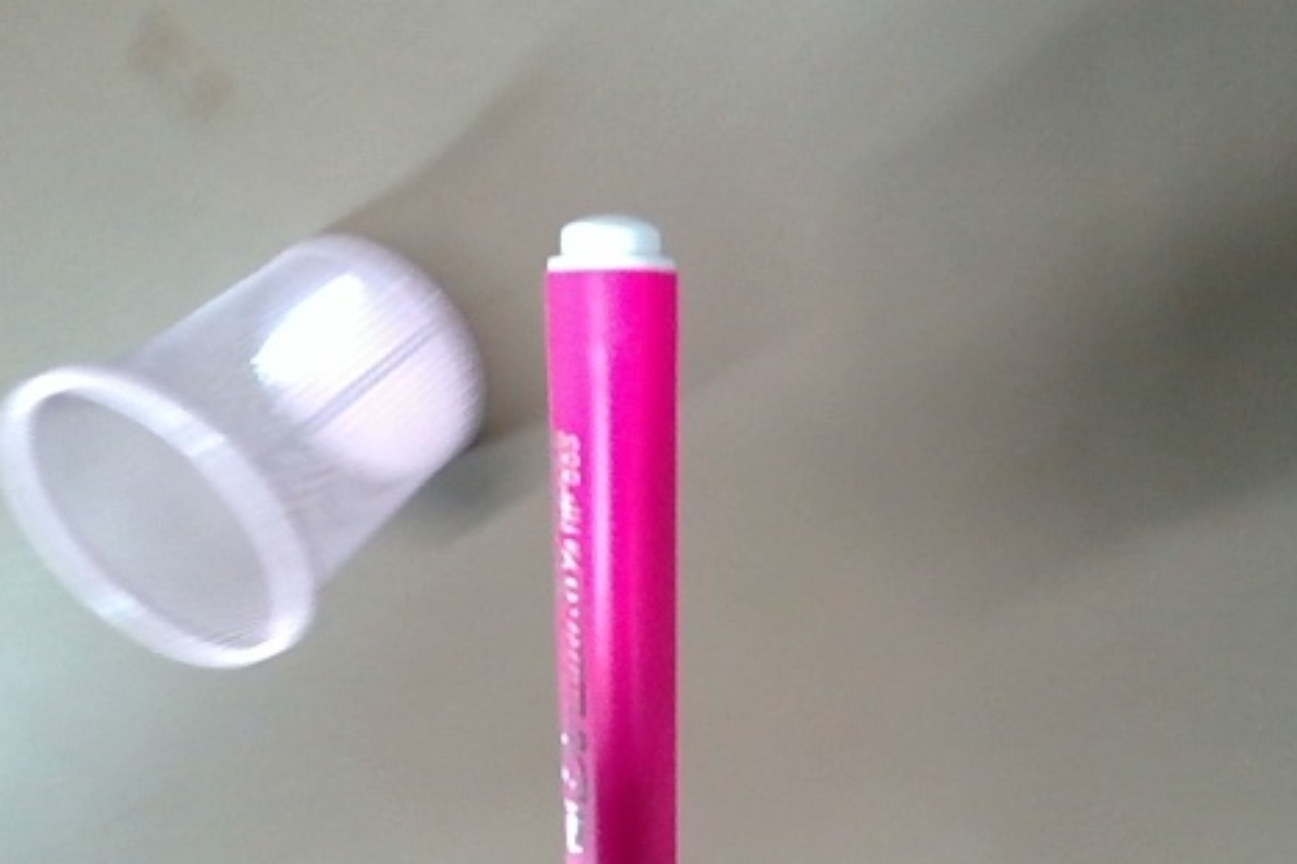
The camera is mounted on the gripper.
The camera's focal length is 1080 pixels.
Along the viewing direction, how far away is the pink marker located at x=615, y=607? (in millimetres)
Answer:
Depth: 125 mm.
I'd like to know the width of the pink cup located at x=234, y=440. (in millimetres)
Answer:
That'd be about 74 mm.
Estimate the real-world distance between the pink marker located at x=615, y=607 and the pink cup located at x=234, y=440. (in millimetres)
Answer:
I'd say 161 mm.
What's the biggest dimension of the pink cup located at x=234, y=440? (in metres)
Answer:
around 0.131 m
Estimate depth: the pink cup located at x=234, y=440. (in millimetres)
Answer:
It's about 249 mm away.
